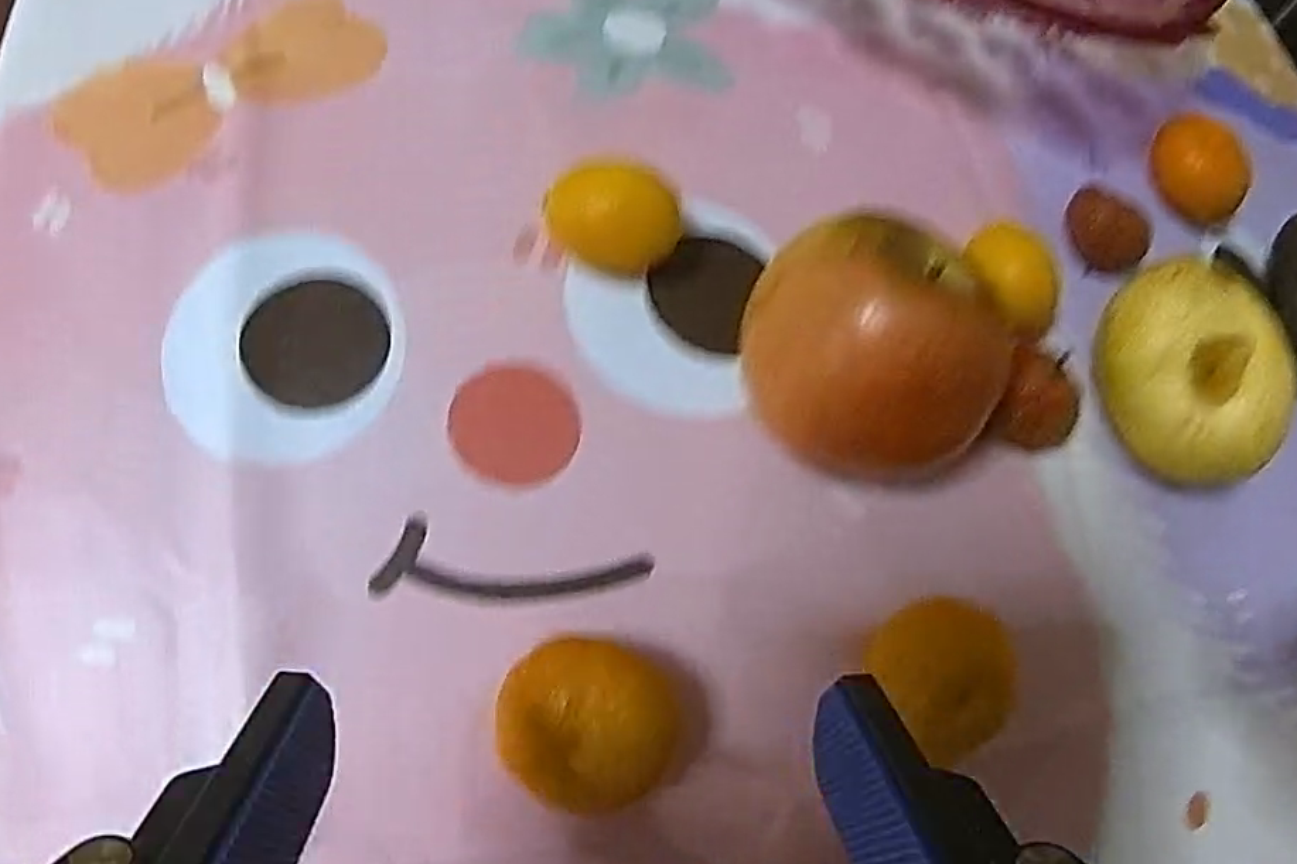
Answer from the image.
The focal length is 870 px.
The span of the small orange at (587, 711) from edge to edge is 4.0 centimetres.
Looking through the camera, the small orange at (587, 711) is about 17.3 centimetres away.
